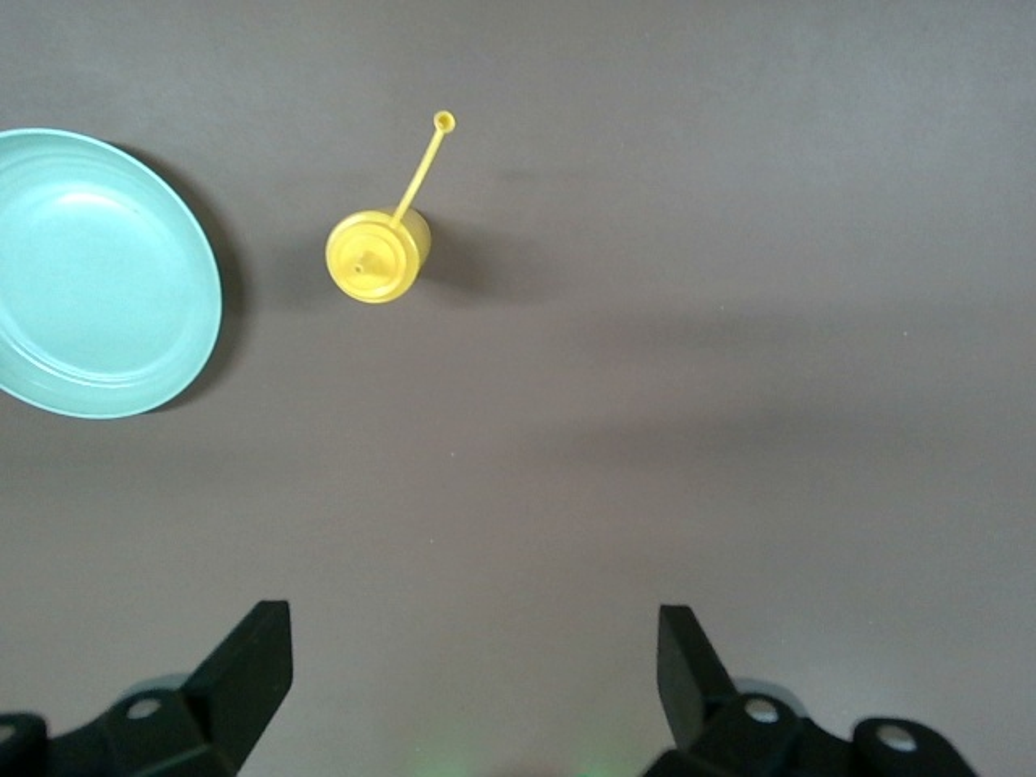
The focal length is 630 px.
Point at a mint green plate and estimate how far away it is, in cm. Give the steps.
Position in the image: (109, 279)
Opposite edges: (110, 146), (110, 416)
Size in pixels = 416 − 146 = 270 px
Physical size ≈ 19.2 cm
Depth = focal length × physical size ÷ size in pixels = 630 × 19.2 ÷ 270 = 44.8 cm
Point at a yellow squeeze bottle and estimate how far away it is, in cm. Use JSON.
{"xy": [376, 246], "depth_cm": 31.5}
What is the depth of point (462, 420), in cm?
49.9
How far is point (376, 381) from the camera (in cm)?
48.6
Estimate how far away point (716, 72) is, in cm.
43.2
